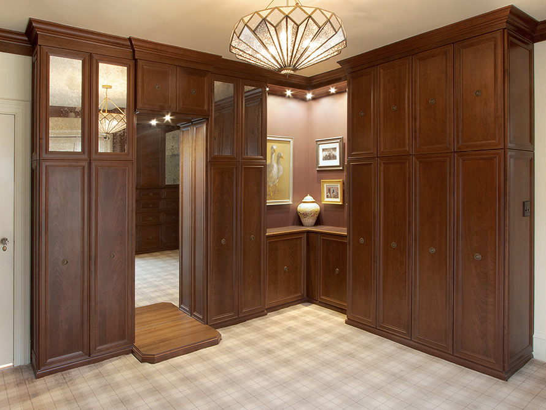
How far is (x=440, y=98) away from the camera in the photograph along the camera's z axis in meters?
3.34

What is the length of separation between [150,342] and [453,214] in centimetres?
293

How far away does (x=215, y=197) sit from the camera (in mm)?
4104

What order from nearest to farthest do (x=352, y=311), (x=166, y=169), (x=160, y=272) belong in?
(x=352, y=311) < (x=160, y=272) < (x=166, y=169)

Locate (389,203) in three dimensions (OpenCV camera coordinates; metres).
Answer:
(1.13, -0.01, 3.76)

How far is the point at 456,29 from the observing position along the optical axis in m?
3.17

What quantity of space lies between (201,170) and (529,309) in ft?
10.8

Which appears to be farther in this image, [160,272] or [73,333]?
[160,272]

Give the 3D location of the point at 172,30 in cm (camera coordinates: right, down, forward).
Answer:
(-83, -145, 328)

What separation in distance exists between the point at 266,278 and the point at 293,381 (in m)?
1.63

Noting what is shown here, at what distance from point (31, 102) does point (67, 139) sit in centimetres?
53

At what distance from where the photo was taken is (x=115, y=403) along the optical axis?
273 cm

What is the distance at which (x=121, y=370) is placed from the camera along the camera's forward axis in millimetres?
3233

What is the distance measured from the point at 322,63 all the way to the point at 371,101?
719 mm

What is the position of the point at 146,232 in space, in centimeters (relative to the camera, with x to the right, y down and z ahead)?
(-263, 57, 820)

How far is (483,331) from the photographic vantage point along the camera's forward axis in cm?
307

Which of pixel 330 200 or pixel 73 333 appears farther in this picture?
pixel 330 200

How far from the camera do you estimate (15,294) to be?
339cm

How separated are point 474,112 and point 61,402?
3766 mm

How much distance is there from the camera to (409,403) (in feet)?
8.72

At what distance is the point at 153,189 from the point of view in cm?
831

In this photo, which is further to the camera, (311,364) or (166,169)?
(166,169)

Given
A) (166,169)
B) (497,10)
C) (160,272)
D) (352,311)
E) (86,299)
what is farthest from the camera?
(166,169)
